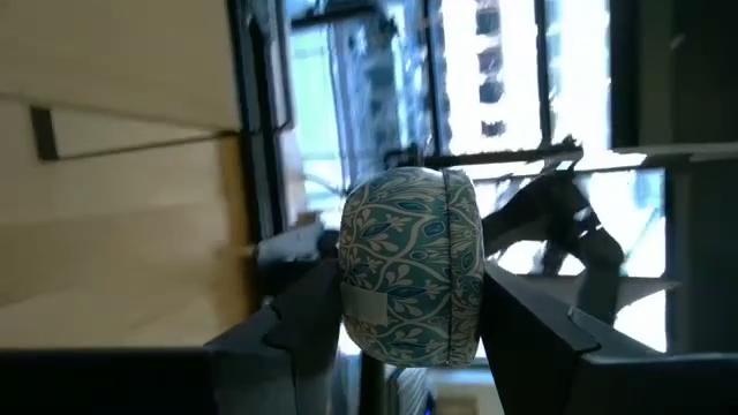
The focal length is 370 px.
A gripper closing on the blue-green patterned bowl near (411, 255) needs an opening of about 3.6 centimeters.
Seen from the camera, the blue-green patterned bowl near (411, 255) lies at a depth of 9.1 centimeters.
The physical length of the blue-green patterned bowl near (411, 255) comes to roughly 5.3 centimeters.
